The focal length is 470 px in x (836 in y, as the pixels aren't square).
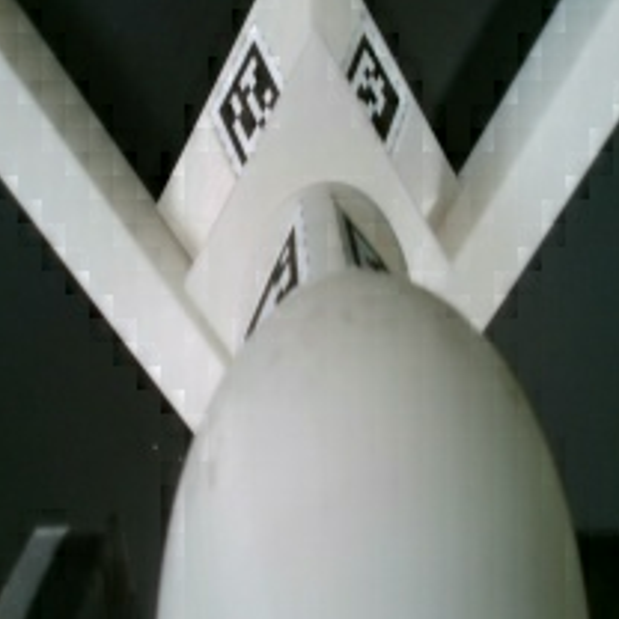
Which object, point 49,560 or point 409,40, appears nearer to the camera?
point 49,560

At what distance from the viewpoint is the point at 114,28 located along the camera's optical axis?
0.579ft

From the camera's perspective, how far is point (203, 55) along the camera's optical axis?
18.0 centimetres

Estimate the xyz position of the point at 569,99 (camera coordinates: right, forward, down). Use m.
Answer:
(0.088, 0.159, -0.040)

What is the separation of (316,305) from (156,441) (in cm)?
16.9

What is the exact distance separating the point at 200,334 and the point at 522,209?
117 mm

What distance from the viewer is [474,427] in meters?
0.057

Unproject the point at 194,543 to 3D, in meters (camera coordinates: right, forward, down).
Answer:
(-0.014, 0.059, 0.016)

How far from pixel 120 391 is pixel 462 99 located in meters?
0.160

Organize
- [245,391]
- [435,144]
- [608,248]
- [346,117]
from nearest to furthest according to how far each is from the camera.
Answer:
[245,391], [346,117], [435,144], [608,248]

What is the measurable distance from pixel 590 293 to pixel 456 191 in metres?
0.073

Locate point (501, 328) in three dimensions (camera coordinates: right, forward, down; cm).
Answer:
(8.6, 21.1, 0.5)

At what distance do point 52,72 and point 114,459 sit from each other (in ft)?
0.320

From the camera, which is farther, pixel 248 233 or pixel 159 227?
pixel 159 227

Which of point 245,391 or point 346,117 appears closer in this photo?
point 245,391

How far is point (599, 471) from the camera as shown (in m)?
0.230

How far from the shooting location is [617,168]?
0.649ft

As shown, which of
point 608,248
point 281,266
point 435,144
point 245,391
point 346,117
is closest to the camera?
point 245,391

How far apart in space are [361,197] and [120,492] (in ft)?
0.517

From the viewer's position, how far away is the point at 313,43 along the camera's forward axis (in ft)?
0.398

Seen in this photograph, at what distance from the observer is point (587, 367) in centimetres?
21.7

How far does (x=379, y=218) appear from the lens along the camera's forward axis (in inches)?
4.45

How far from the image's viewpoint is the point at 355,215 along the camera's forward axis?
106 millimetres
